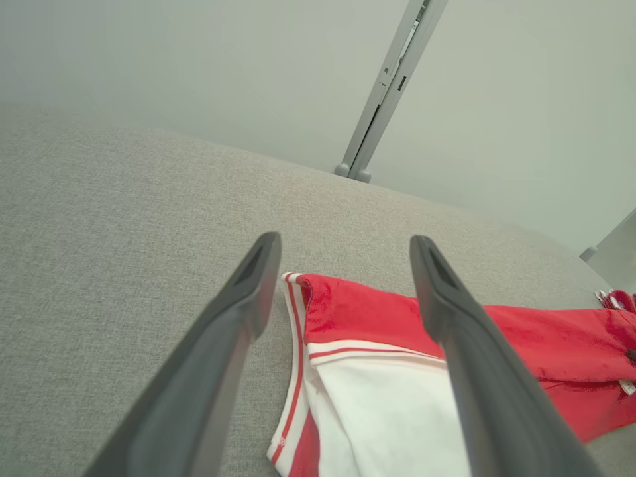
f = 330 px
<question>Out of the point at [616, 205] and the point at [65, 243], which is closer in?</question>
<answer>The point at [65, 243].</answer>
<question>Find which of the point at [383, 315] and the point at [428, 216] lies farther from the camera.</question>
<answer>The point at [428, 216].</answer>
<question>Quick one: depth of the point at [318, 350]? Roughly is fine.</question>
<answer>0.26 meters.</answer>
